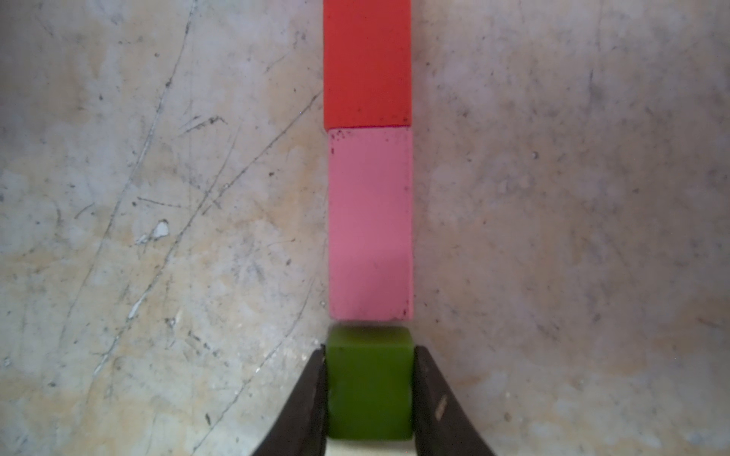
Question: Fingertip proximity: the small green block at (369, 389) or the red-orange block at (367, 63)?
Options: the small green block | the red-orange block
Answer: the small green block

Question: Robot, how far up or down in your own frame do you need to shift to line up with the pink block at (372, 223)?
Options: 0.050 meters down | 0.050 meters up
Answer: 0.050 meters up

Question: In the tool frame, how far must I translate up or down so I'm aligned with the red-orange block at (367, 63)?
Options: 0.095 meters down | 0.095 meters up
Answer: 0.095 meters up

